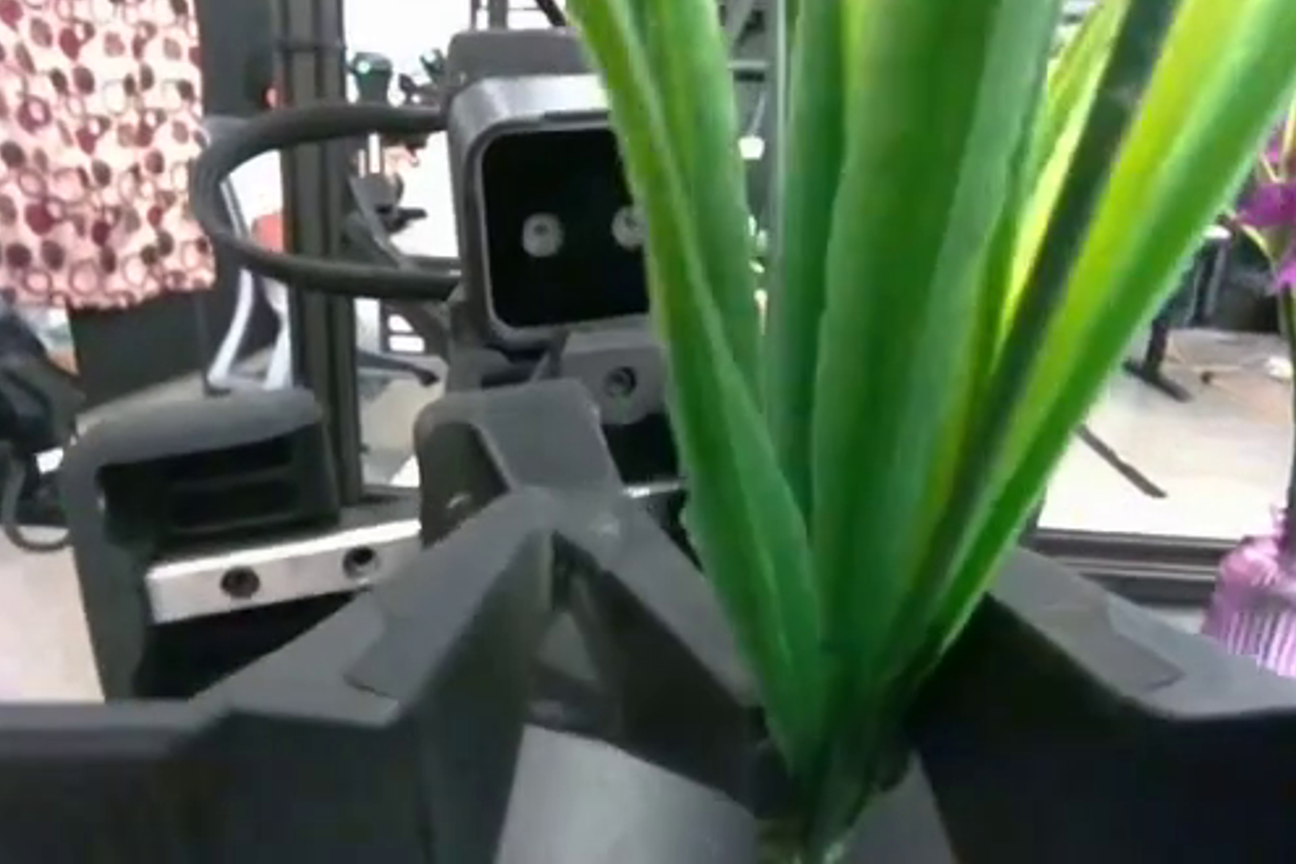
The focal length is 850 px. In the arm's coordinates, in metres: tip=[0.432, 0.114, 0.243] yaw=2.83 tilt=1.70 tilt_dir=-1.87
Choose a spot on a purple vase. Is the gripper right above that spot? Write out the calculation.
Purple vase: at (1286, 593)
Spot straight below the gripper: (720, 604)
Gap right in the picture ≈ 0.316 m
Gap up in the picture ≈ 0.285 m
Picture right, in the arm's axes = (cos(yaw), sin(yaw)) = (cos(2.83), sin(2.83)) = (-0.952, 0.307)
Picture up, in the arm's axes = (-sin(yaw), cos(yaw)) = (-0.307, -0.952)
Move = gap right × picture right + gap up × picture up = 0.316 × (-0.952, 0.307) + 0.285 × (-0.307, -0.952) = (-0.388, -0.174) m
Target = tip + move = (0.432, 0.114) + (-0.388, -0.174) = (0.044, -0.060) m
Length of the move = √((-0.388)² + (-0.174)²) = 0.425 m
Lined up (within 0.02 m)? 0.425 ≥ 0.02, so no
